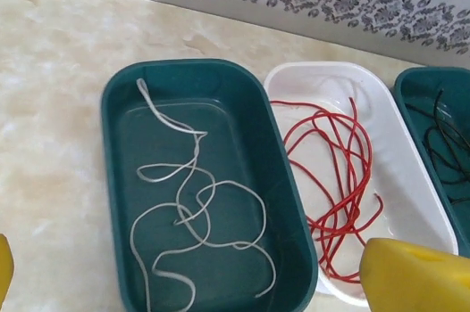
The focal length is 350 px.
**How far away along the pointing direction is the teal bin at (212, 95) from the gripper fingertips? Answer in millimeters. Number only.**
307

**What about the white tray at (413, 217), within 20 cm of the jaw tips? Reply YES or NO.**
NO

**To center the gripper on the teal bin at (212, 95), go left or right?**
right

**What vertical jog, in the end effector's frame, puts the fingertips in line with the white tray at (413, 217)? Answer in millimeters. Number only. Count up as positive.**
-179

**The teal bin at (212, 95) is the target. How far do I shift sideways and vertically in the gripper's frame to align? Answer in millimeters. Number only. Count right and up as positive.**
(30, -73)

